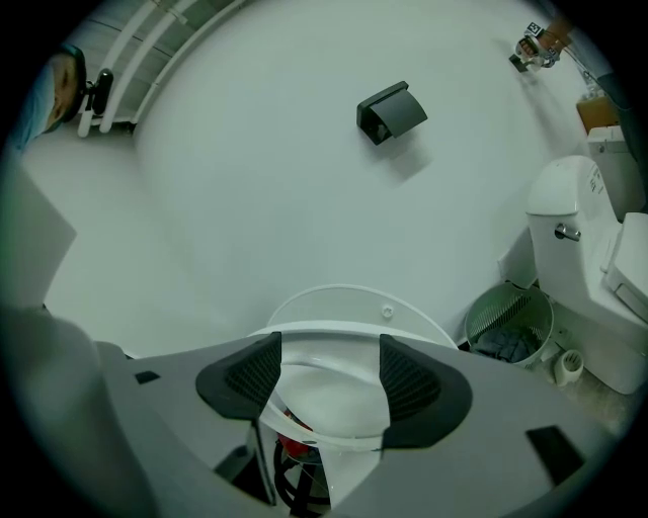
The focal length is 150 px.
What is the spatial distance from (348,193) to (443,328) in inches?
26.77

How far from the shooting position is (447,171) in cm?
38.5

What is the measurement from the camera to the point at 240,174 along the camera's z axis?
1.636 ft

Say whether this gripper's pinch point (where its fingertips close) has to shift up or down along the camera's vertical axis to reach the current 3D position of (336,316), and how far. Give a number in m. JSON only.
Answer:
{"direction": "down", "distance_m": 0.032}

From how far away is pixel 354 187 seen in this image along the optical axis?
17.94 inches

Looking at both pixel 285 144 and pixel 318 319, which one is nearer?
pixel 318 319

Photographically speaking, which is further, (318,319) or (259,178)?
(259,178)

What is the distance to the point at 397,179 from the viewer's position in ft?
1.40

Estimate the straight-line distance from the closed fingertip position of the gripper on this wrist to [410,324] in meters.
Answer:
0.15

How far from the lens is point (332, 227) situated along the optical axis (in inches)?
19.83

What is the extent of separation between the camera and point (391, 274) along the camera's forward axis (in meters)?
0.51

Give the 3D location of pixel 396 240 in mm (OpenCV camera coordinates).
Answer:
(235, -68, 480)

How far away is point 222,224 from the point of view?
1.874ft

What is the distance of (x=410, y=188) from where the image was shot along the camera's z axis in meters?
0.43

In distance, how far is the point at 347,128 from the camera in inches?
15.87

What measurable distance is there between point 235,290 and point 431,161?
0.94 metres

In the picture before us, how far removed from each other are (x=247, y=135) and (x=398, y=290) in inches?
32.34

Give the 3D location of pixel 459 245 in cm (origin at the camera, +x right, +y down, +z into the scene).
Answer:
(47.6, -5.5, 44.3)

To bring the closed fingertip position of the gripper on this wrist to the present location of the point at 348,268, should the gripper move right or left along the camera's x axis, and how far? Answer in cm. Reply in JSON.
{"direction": "right", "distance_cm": 8.9}

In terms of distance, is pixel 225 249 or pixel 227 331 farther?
pixel 227 331

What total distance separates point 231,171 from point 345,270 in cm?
59.3

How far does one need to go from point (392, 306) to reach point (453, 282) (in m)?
0.49

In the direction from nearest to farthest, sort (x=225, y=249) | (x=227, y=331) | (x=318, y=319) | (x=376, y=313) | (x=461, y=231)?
(x=376, y=313)
(x=318, y=319)
(x=461, y=231)
(x=225, y=249)
(x=227, y=331)

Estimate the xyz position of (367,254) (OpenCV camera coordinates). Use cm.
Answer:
(14.1, -2.1, 51.0)

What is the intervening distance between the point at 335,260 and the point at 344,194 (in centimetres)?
22.4

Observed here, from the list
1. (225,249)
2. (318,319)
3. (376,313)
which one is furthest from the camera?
(225,249)

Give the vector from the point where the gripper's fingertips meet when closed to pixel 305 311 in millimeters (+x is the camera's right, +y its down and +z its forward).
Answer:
(-26, 29, 133)
